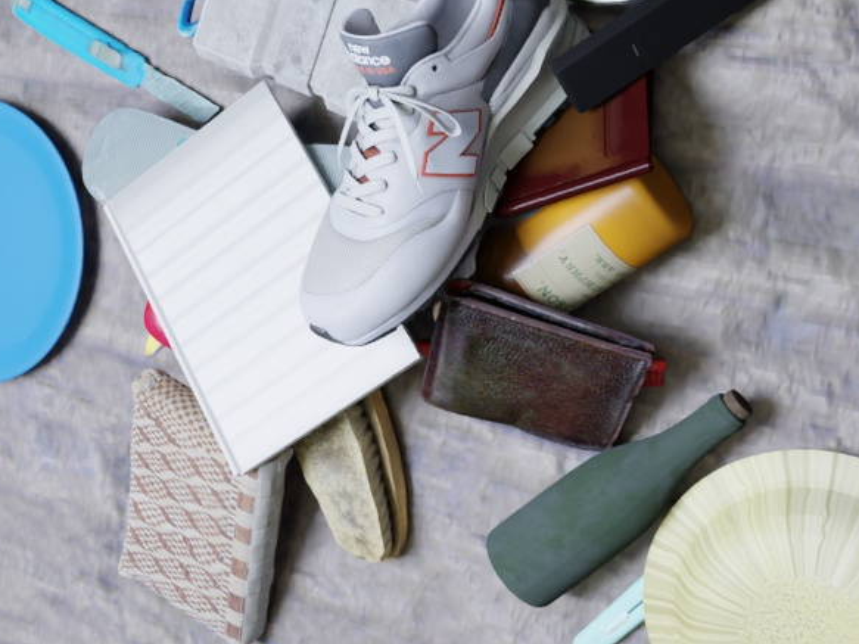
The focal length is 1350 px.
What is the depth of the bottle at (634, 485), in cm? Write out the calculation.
Edge pixels: (501, 581), (745, 400)
Physical span ≈ 17.5 cm
Span in pixels = sqrt((745 - 501)^2 + (581 - 400)^2) = 304 px
Depth = focal length * physical span / span in pixels = 1350 * 17.5 / 304 = 77.7 cm
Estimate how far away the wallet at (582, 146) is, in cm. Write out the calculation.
Edge pixels: (496, 216), (648, 78)
Physical span ≈ 11.6 cm
Span in pixels = sqrt((648 - 496)^2 + (216 - 78)^2) = 205 px
Depth = focal length * physical span / span in pixels = 1350 * 11.6 / 205 = 76.4 cm
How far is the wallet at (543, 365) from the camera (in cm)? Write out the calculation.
Edge pixels: (433, 318), (661, 384)
Physical span ≈ 13.7 cm
Span in pixels = sqrt((661 - 433)^2 + (384 - 318)^2) = 237 px
Depth = focal length * physical span / span in pixels = 1350 * 13.7 / 237 = 78.0 cm
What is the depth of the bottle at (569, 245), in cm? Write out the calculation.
Edge pixels: (475, 279), (687, 199)
Physical span ≈ 13.2 cm
Span in pixels = sqrt((687 - 475)^2 + (279 - 199)^2) = 227 px
Depth = focal length * physical span / span in pixels = 1350 * 13.2 / 227 = 78.5 cm
